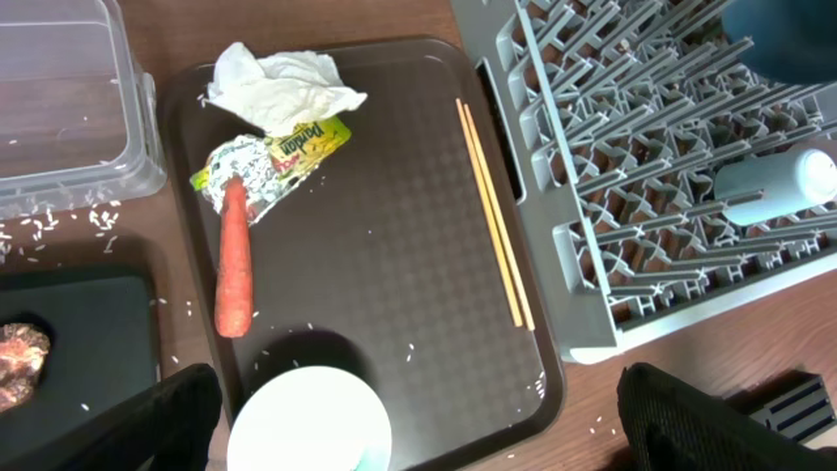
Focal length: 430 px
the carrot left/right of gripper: left
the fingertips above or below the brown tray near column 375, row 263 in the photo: below
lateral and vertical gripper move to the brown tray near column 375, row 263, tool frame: left by 42 mm, down by 125 mm
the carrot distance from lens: 338 mm
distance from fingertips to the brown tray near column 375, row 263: 303 mm
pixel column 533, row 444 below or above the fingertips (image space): below
